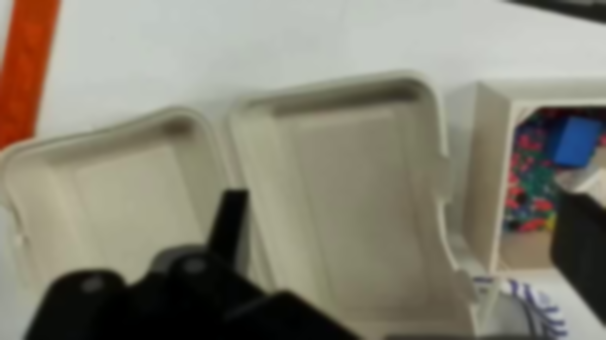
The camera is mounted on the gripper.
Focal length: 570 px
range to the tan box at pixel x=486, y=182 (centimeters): 41
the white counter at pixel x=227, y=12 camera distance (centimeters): 40
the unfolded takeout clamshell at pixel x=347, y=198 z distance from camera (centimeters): 41
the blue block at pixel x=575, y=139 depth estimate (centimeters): 42
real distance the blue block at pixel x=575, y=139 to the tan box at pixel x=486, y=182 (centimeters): 7
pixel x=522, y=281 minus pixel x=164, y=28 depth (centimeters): 9
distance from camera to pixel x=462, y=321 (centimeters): 41
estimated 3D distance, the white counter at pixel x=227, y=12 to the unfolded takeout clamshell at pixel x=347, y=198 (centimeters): 16
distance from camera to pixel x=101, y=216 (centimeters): 44
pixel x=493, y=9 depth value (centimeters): 41
